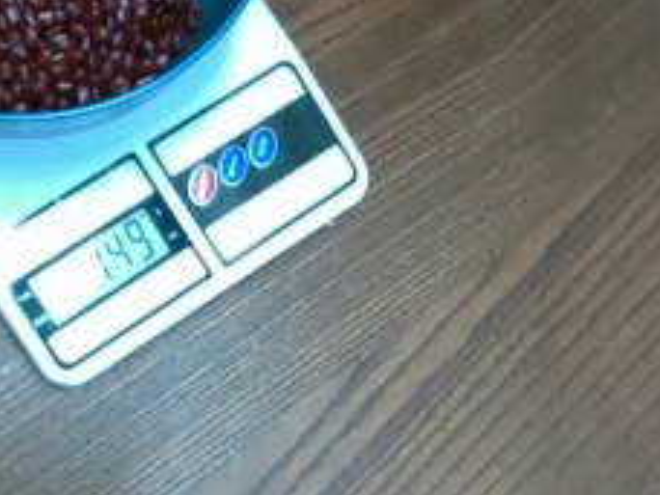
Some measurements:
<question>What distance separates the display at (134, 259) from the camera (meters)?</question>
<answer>0.353 m.</answer>
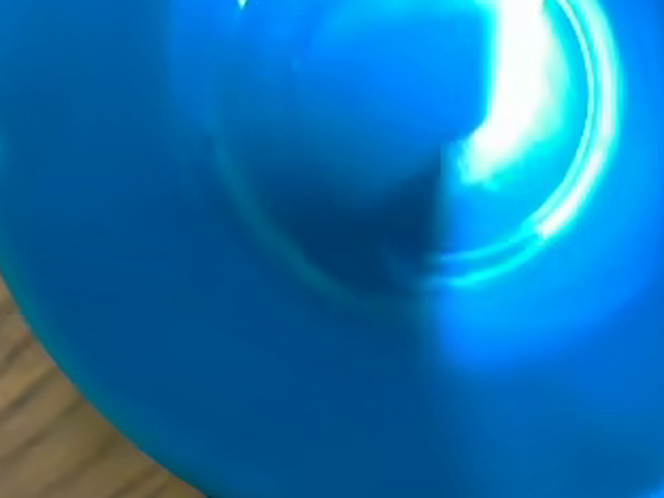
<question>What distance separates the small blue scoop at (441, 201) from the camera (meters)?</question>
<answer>0.106 m.</answer>
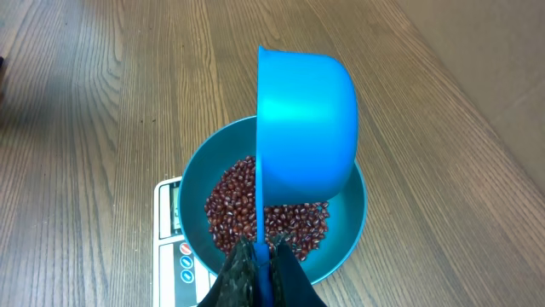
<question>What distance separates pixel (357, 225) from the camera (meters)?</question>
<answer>0.235 m.</answer>
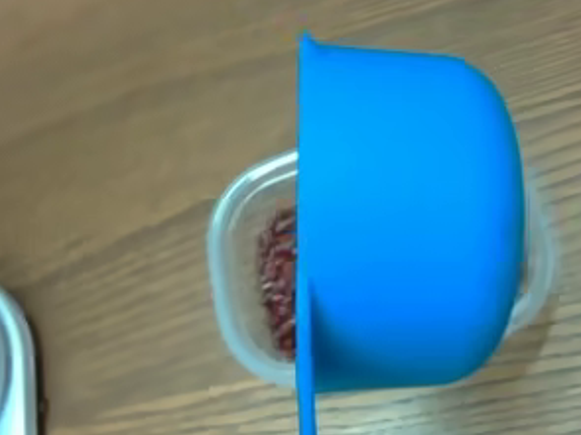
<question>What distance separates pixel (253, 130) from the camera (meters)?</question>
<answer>0.425 m.</answer>
